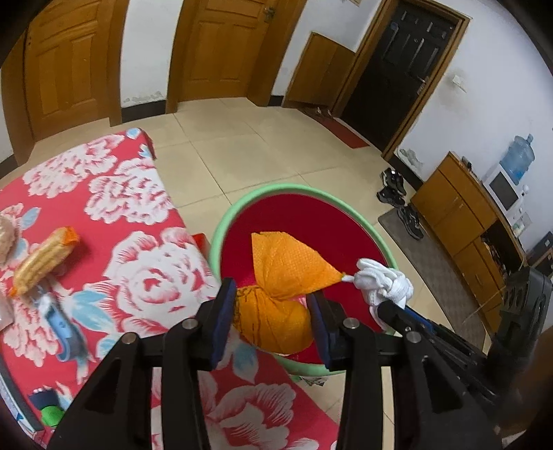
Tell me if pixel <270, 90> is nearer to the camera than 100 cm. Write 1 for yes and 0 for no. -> 0
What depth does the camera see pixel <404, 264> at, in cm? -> The depth is 105.8 cm.
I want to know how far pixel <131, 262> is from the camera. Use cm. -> Depth: 14.6 cm.
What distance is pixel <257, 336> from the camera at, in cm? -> Around 9.7 cm.
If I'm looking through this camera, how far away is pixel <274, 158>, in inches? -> It's roughly 50.8 in from the lens.
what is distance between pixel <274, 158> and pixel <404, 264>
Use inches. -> About 40.2 in.
